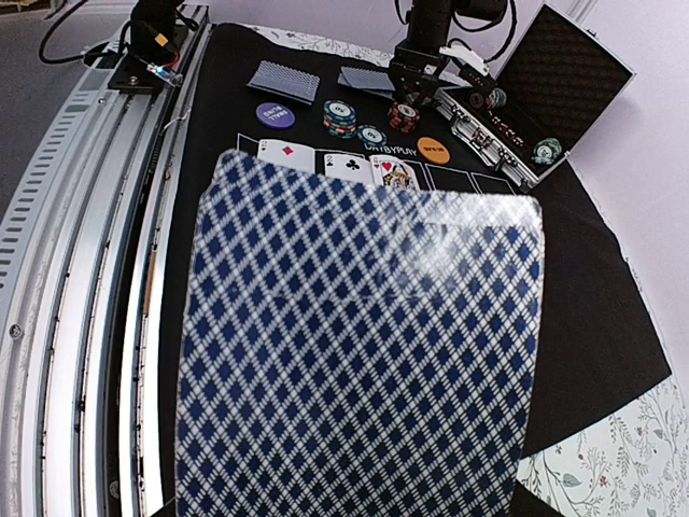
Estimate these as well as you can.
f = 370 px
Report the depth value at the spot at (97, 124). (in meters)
Roughly 0.314 meters.
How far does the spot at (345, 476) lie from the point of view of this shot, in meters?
Roughly 0.054 meters.
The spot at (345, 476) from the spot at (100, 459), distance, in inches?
Roughly 8.9 inches.
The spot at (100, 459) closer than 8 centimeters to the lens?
No.
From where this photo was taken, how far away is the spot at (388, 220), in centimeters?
Roughly 6.4 centimeters.
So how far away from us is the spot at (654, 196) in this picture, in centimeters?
Roughly 48.3 centimeters.
